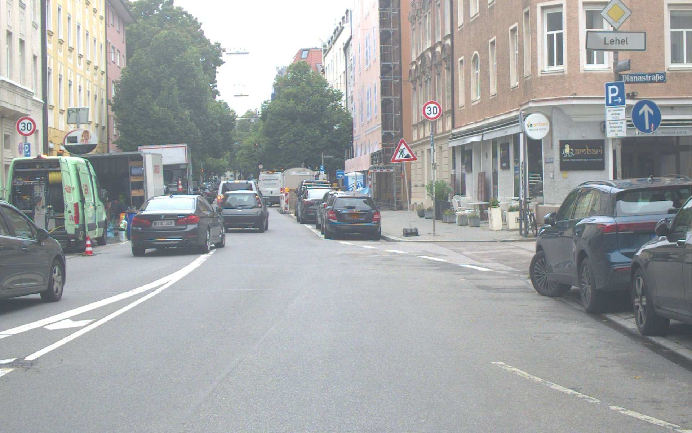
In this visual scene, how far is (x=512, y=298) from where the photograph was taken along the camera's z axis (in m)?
17.9

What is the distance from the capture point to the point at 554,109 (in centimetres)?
3743

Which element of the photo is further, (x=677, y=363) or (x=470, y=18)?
(x=470, y=18)

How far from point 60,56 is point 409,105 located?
23.0 meters

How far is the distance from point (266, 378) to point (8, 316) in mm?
5996

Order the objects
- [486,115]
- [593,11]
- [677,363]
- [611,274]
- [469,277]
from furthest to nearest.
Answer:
[486,115] > [593,11] > [469,277] > [611,274] > [677,363]

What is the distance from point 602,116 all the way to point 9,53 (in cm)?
2391

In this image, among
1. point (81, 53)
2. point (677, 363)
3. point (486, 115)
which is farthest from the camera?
point (81, 53)

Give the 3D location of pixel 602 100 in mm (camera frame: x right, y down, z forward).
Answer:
(7651, -3285, 36551)

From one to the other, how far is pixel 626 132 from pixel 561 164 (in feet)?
7.22

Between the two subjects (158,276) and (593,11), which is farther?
(593,11)

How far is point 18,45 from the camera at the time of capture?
50.6 m

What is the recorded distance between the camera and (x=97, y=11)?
78.5 m

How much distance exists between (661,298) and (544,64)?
25.5m

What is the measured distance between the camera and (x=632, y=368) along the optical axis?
10.8 meters

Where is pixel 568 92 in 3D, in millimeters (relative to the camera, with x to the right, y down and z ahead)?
(6729, -3558, 36982)

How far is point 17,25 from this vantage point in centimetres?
4947

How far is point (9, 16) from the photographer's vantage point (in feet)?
158

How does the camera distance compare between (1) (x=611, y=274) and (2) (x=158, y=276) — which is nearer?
(1) (x=611, y=274)

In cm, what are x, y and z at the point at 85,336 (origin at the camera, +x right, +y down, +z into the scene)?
(-274, 131, 1312)

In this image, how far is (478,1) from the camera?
5159 centimetres

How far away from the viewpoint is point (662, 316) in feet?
41.0

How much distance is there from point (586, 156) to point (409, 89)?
129ft
